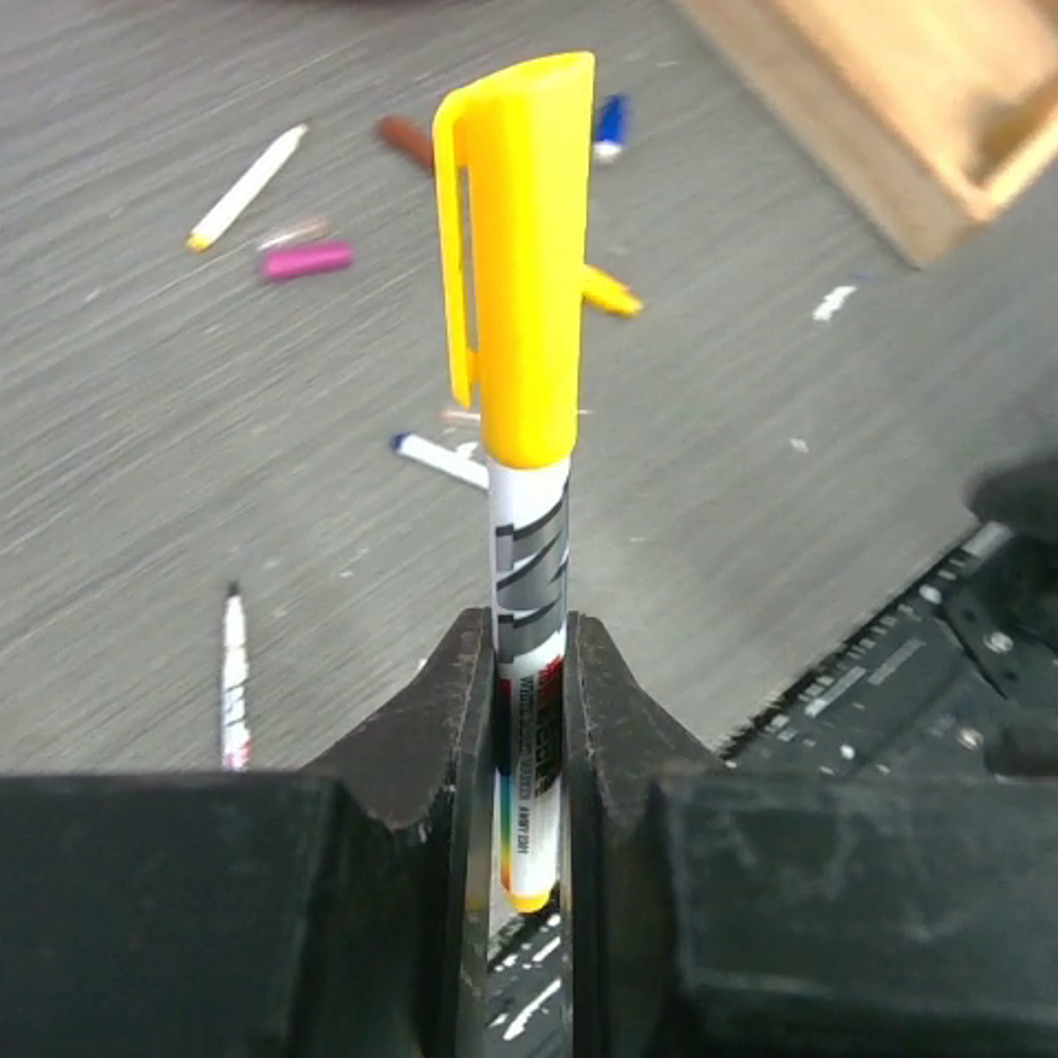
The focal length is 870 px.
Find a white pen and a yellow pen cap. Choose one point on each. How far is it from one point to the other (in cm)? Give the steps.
White pen: pixel (247, 188), depth ≈ 41.2 cm
Yellow pen cap: pixel (512, 131), depth ≈ 7.9 cm
Gap in the image plane ≈ 18.7 cm
Depth gap = 41.2 - 7.9 = 33.3 cm
Straight-line distance = √(gap in the image plane² + depth gap²) = √(18.7² + 33.3²) = 38.2 cm
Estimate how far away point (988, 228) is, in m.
0.536
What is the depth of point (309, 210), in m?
0.425
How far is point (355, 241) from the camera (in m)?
0.428
